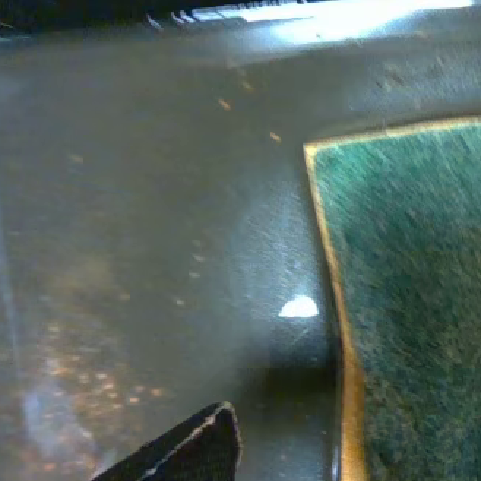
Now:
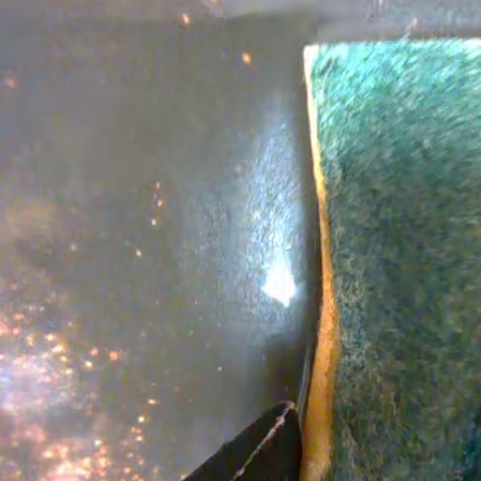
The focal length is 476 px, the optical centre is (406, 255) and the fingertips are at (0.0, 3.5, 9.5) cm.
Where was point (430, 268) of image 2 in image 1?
[428, 313]
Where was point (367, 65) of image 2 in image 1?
[358, 156]
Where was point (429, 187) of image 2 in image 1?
[419, 248]
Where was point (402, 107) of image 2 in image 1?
[391, 188]
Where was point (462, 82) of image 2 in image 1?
[436, 162]
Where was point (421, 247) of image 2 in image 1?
[419, 297]
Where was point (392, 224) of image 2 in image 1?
[393, 281]
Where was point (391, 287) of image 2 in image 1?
[399, 332]
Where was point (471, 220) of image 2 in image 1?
[457, 270]
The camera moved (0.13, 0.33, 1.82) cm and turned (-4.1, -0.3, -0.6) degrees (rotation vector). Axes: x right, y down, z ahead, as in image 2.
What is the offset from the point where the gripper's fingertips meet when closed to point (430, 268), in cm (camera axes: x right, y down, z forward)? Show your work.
In image 1: (428, 313)
Lens distortion: small, but there's too little parallax to triangulate reliably
Estimated depth ≈ 8.4 cm
Right of the camera = (x − centre x) × depth ÷ focal length = (430 − 406) × 8.4 ÷ 476 = 0.4 cm
Down from the camera = (y − centre y) × depth ÷ focal length = (268 − 255) × 8.4 ÷ 476 = 0.2 cm
From the fingertips = (right, down, depth) − fingertips = (0.4, 0.2, 8.4) − (0.0, 3.5, 9.5) = (0.4, -3.3, -1.1) cm
Between the fingers? no
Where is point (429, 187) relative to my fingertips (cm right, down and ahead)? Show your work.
In image 1: (419, 248)
Lens distortion: small
With the camera's turn undone = (419, 248) rotated by (4.1, 0.3, 0.6) degrees = (422, 214)
Parallax in y = 214 − 187 = 27 px
Pixels from centre = 214 − 255 = -41 px
Depth = (focal length × move down − pixels from centre × move ahead) ÷ parallax = (476 × 0.33 − (-41) × 1.82) ÷ 27 = (157.08 − (-74.62)) ÷ 27 = 231.7 ÷ 27 = 8.6 cm
Right of the camera = (x − centre x) × depth ÷ focal length = (429 − 406) × 8.6 ÷ 476 = 0.4 cm
Down from the camera = (y − centre y) × depth ÷ focal length = (187 − 255) × 8.6 ÷ 476 = -1.2 cm
From the fingertips = (right, down, depth) − fingertips = (0.4, -1.2, 8.6) − (0.0, 3.5, 9.5) = (0.4, -4.7, -0.9) cm
Between the fingers? no
